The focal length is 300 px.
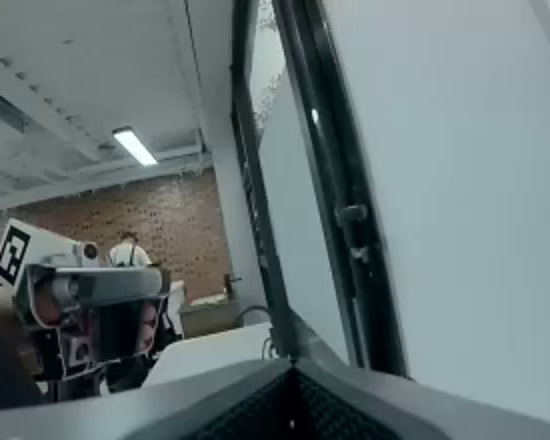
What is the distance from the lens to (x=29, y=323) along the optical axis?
24.2cm

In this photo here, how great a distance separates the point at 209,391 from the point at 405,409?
2.13 inches

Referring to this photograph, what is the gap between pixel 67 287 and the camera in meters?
0.24

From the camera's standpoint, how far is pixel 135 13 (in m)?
1.99

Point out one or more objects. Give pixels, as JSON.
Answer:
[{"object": "handle", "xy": [353, 219]}]

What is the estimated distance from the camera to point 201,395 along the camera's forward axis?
0.08m

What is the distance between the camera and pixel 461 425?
0.06 m

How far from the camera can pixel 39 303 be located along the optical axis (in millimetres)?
245

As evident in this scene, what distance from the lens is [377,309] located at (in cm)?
59.1

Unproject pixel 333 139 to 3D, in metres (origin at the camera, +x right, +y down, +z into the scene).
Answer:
(0.134, -0.189, 0.680)

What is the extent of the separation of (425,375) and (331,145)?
0.53 m

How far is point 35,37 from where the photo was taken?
1937mm

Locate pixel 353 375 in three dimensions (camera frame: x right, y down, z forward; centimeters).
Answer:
(2.5, 5.1, 9.1)
